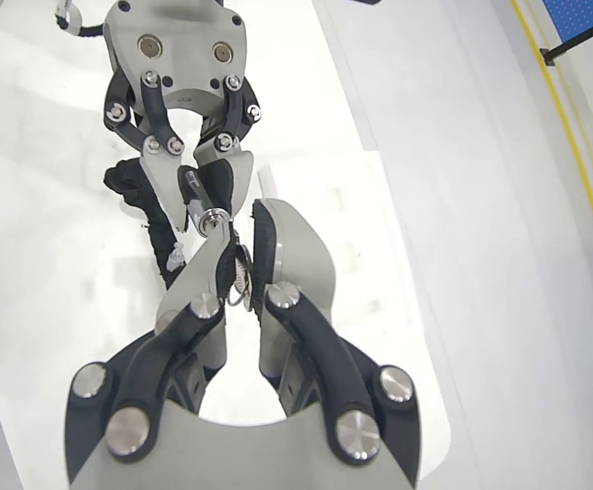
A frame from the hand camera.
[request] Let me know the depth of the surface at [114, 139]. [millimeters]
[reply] 367
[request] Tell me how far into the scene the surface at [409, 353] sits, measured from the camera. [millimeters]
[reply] 559
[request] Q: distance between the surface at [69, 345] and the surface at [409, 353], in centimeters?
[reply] 51.5
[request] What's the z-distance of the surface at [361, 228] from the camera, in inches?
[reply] 19.8
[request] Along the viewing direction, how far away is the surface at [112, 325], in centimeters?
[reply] 35.4
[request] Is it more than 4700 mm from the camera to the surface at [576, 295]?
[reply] no
